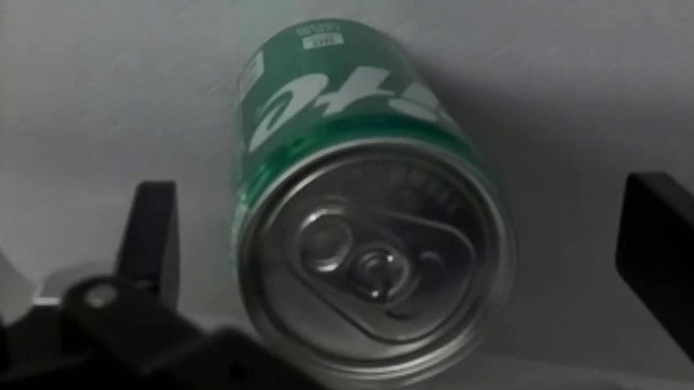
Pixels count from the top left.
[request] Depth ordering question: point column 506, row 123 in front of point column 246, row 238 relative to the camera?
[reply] no
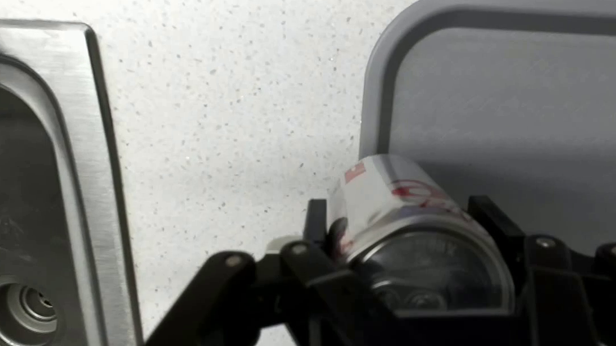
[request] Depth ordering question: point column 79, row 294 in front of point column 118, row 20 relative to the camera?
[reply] no
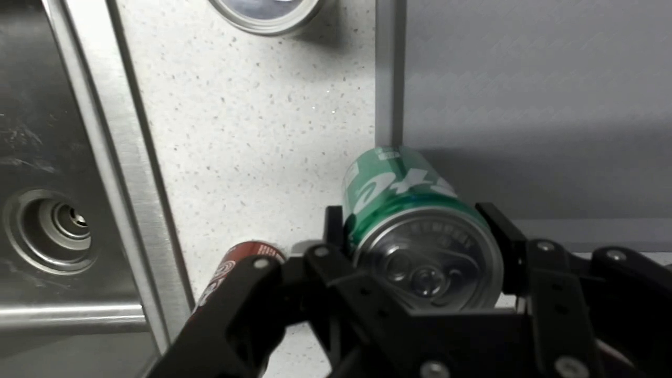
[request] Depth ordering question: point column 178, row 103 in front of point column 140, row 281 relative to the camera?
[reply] yes
